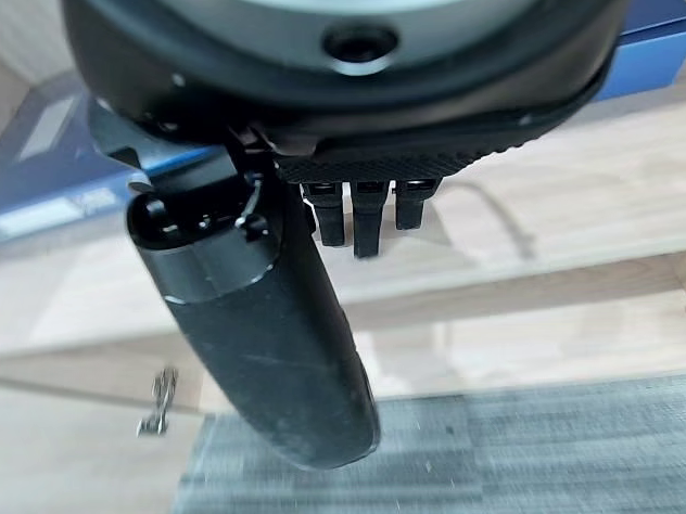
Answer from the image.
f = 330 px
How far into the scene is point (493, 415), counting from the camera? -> 54.1 cm
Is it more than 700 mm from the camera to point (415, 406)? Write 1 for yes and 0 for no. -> 0
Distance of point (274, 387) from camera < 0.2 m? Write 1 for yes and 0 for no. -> 1
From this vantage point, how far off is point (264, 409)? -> 8.0 cm
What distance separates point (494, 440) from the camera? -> 52.3 cm
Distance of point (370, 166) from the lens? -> 6.3 cm
